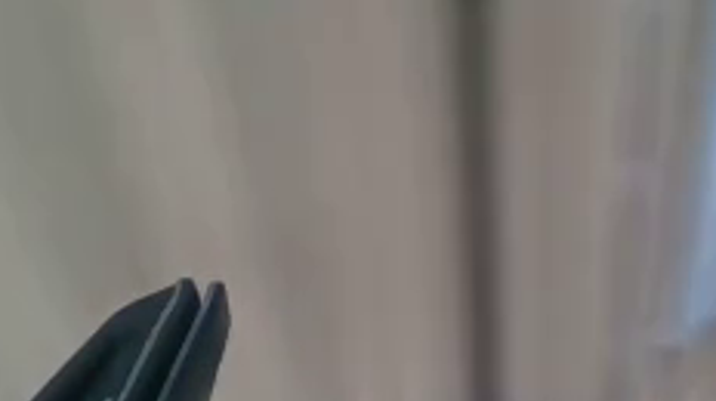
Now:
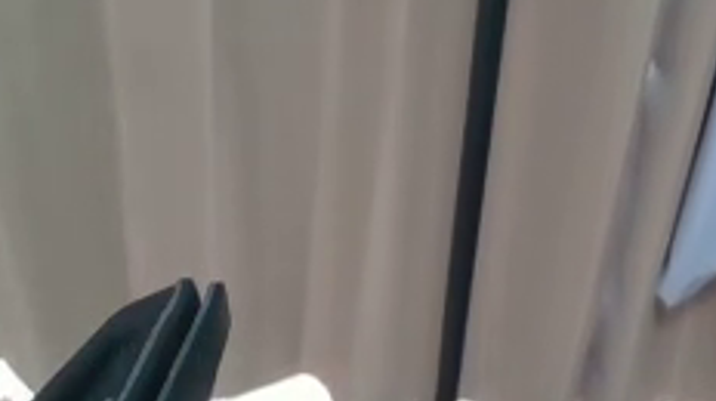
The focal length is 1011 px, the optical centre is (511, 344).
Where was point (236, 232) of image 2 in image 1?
[286, 340]
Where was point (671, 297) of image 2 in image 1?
[679, 343]
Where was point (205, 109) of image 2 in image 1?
[243, 254]
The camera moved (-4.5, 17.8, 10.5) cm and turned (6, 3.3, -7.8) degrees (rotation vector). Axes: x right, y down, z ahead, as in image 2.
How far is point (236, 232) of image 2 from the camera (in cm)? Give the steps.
Match in image 1: (286, 340)
Lens distortion: small
Without the rotation = (286, 340) rotated by (-6, -3.3, 7.8) degrees = (219, 411)
Disparity in y = 411 - 232 = 179 px
Pixels from centre = 411 - 344 = 67 px
Depth = (focal length * move down - pixels from centre * move ahead) / disparity = (1011 * 17.8 - 67 * 10.5) / 179 = (17995.8 - 703.5) / 179 = 17292.3 / 179 = 96.6 cm
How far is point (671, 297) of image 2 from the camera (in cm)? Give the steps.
Match in image 1: (679, 343)
Lens distortion: small
Without the rotation = (679, 343) rotated by (-6, -3.3, 7.8) degrees = (612, 467)
Disparity in y = 467 - 297 = 170 px
Pixels from centre = 467 - 344 = 123 px
Depth = (focal length * move down - pixels from centre * move ahead) / disparity = (1011 * 17.8 - 123 * 10.5) / 170 = (17995.8 - 1291.5) / 170 = 16704.3 / 170 = 98.3 cm
